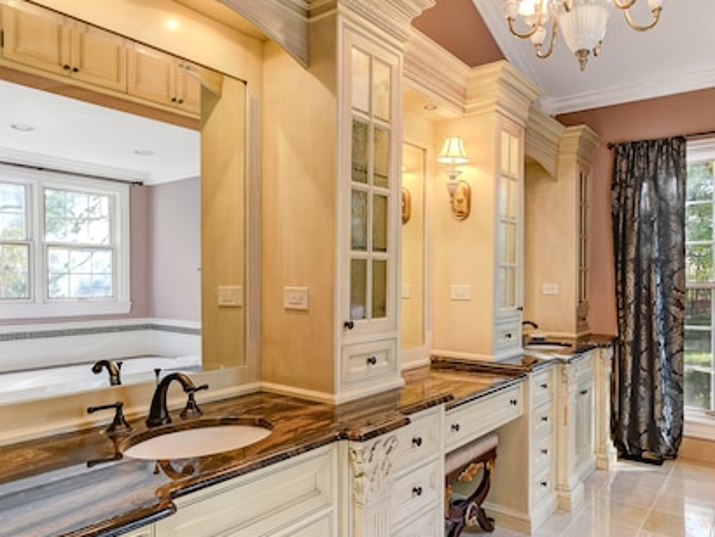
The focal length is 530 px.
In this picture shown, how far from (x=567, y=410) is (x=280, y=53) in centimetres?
255

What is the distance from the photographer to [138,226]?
195cm

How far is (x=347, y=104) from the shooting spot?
2.04m

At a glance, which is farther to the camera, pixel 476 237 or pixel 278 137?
pixel 476 237

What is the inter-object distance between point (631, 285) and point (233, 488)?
11.6 ft

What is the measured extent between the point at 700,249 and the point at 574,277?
1.02m

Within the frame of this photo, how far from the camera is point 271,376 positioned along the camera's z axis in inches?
85.9

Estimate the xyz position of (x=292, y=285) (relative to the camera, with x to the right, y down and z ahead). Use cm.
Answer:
(-25, 7, 212)

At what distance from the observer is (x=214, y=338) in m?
2.09

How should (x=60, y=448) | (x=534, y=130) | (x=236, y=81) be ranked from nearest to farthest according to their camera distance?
(x=60, y=448) < (x=236, y=81) < (x=534, y=130)

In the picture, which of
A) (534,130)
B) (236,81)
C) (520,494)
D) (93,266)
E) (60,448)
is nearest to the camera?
(60,448)

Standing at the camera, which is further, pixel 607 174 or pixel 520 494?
pixel 607 174

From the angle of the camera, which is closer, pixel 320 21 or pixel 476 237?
pixel 320 21

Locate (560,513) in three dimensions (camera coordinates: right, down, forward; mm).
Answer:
(1209, 1452, 3056)

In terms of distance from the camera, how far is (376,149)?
87.1 inches

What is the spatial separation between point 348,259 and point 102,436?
39.1 inches

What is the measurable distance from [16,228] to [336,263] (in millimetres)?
993

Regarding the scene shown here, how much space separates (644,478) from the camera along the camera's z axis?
3.51 metres

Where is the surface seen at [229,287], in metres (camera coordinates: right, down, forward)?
(-0.50, 0.08, 2.13)

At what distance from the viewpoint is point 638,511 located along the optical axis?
3015 millimetres

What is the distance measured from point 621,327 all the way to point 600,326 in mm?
203

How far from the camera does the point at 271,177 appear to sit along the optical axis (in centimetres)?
219

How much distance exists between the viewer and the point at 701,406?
12.8 ft
